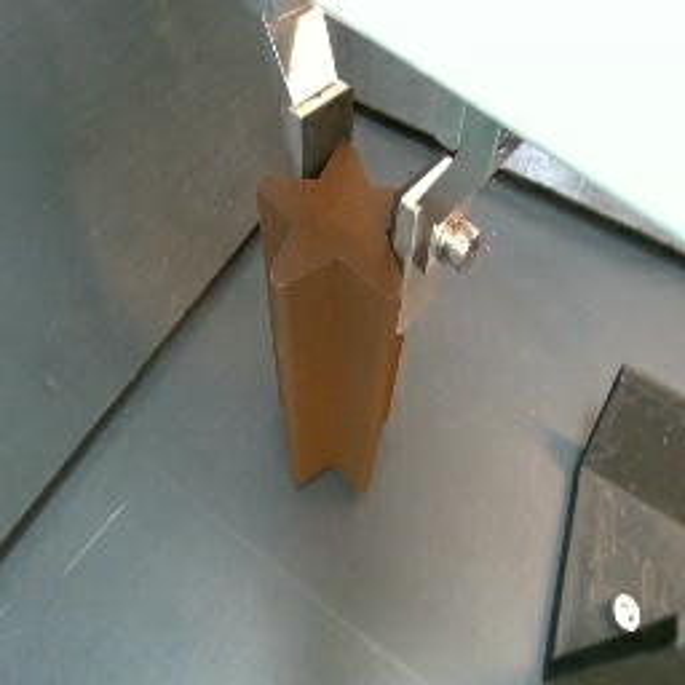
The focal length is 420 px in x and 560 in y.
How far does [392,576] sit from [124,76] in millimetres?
221

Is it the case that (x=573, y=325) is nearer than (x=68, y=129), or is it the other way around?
(x=68, y=129)

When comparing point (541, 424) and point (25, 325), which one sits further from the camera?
point (541, 424)

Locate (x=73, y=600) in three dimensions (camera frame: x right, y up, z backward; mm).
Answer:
(-106, -78, -169)

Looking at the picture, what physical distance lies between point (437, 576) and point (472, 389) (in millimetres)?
78

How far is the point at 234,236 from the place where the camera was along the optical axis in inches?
9.82

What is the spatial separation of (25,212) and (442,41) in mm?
186

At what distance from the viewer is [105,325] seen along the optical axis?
199 millimetres

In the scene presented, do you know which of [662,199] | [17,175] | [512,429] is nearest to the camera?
[662,199]

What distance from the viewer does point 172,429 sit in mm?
205

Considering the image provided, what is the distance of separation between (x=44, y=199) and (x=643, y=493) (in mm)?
290

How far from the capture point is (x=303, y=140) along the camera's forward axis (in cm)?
13.8

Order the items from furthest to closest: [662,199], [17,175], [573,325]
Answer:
[573,325] → [17,175] → [662,199]

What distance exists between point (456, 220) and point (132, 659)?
0.552ft

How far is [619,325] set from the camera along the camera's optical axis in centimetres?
24.9

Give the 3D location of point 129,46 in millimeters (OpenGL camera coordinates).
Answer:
(-104, 114, -211)

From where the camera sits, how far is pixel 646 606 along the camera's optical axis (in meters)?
0.17

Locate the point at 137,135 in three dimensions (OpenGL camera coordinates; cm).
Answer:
(-10.0, 8.1, -21.3)

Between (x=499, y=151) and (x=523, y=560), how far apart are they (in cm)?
14.5

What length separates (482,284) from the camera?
10.17 inches

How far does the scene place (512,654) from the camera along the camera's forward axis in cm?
16.8

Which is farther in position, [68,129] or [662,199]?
[68,129]

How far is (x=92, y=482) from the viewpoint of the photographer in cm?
19.1
